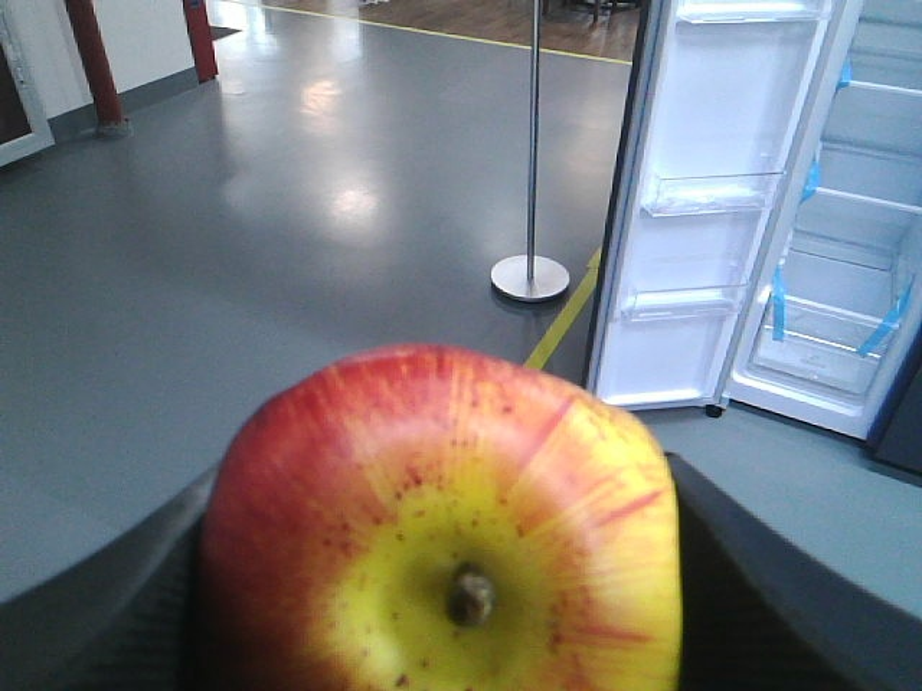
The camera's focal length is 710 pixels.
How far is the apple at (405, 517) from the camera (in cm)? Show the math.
Real size ≈ 6.2 cm
Edges: (203, 517), (676, 517)
Size in pixels = 676 - 203 = 473 px
Distance = focal length × real size / size in pixels = 710 × 6.2 / 473 = 9.3 cm
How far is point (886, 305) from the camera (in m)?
1.86
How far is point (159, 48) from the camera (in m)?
3.73
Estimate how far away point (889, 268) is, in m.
1.94
